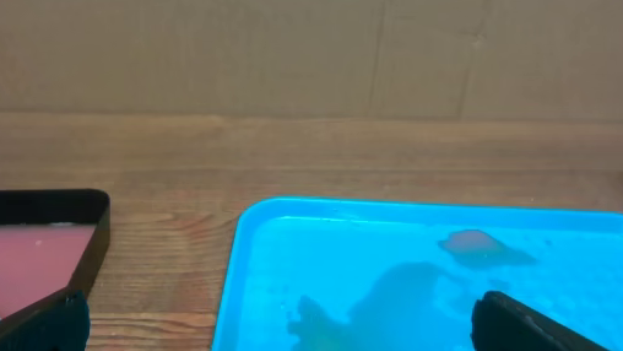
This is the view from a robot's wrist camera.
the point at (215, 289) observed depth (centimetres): 31.1
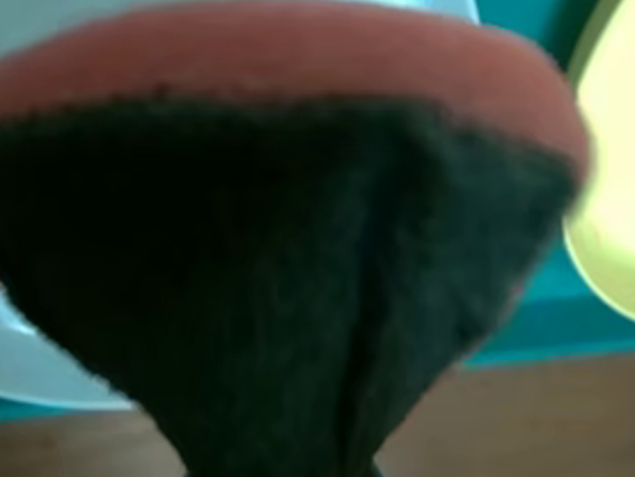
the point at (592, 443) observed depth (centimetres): 34.5
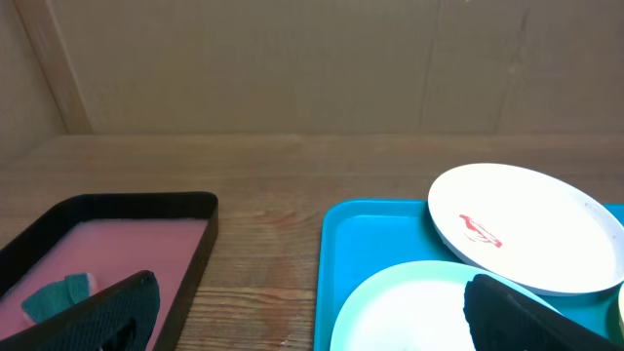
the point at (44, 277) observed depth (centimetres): 30.6
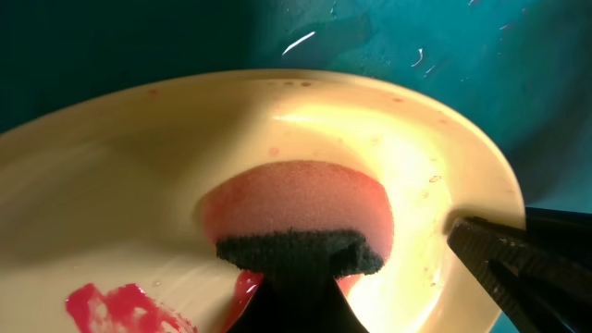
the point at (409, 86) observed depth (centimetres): 8.1
